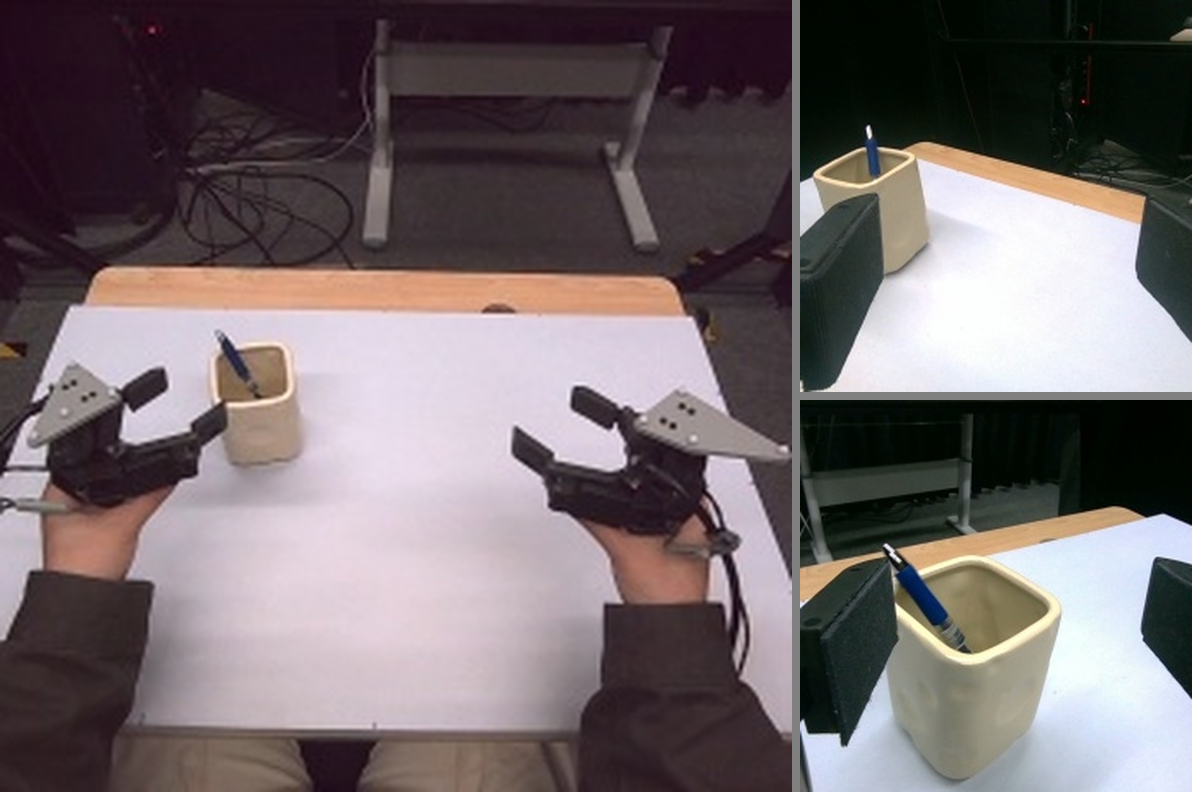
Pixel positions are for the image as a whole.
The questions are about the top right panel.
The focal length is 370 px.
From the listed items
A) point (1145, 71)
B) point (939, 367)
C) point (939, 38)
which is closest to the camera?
point (939, 367)

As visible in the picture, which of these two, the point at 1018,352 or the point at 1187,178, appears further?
the point at 1187,178

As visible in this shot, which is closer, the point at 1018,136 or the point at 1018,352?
the point at 1018,352

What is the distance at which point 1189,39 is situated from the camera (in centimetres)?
112.8

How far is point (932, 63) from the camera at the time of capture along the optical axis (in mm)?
1277

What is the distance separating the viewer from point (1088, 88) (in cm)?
202.9

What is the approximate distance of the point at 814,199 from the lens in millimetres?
529

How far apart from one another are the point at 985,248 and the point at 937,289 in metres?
0.078

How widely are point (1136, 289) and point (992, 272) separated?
134 millimetres

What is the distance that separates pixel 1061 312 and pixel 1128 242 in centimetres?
13.2

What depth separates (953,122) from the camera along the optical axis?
143.4cm

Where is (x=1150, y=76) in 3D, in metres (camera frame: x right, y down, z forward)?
(0.728, -0.570, 1.811)

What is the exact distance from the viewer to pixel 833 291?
66 mm

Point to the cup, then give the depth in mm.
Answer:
(889, 211), 343 mm

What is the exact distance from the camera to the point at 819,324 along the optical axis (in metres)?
0.062

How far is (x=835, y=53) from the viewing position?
3.386ft

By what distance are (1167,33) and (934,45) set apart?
1.054 metres

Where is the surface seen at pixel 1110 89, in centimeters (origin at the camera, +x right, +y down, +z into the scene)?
(63.3, -59.1, 210.7)
